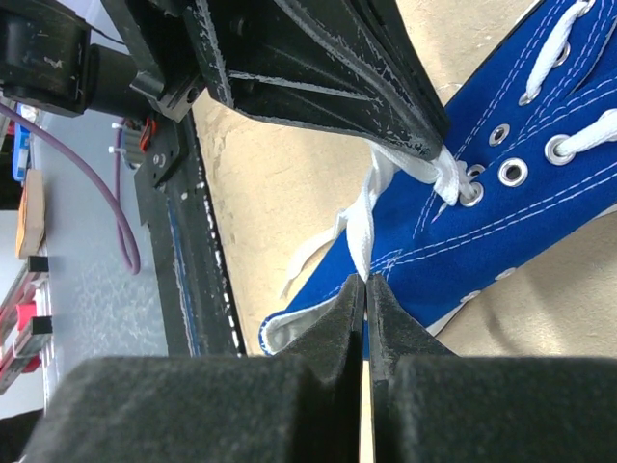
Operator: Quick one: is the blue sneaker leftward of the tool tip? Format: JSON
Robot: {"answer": false}
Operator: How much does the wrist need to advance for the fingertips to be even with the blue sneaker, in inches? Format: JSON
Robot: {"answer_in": 1.0}
